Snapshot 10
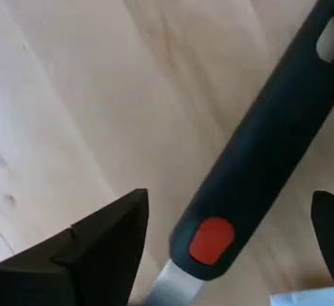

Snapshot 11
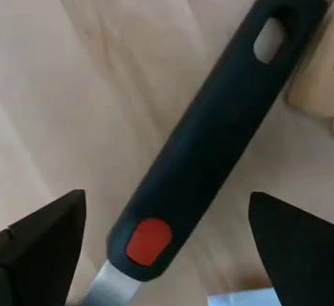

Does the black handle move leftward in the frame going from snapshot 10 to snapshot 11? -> Yes.
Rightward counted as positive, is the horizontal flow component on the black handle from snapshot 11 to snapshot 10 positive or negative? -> Positive.
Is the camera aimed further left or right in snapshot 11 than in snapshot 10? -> Right.
